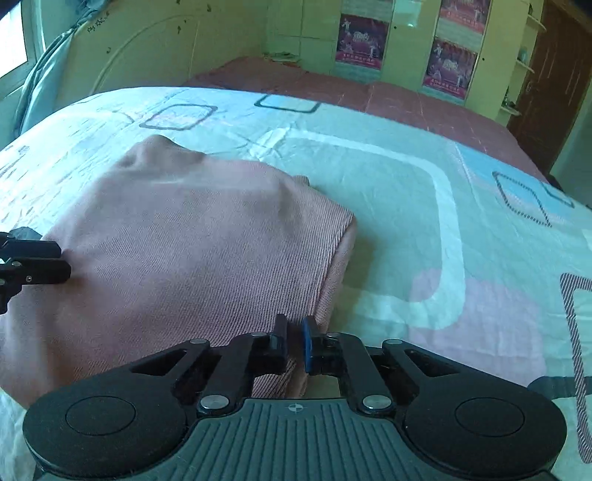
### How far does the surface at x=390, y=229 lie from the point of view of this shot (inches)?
9.4in

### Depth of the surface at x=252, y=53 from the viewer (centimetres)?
170.1cm

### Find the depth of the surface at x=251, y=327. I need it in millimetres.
145mm

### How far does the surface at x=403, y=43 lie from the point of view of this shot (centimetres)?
156.0cm

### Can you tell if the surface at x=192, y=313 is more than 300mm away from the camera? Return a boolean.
false

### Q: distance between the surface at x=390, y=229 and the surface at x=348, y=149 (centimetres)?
14.2cm

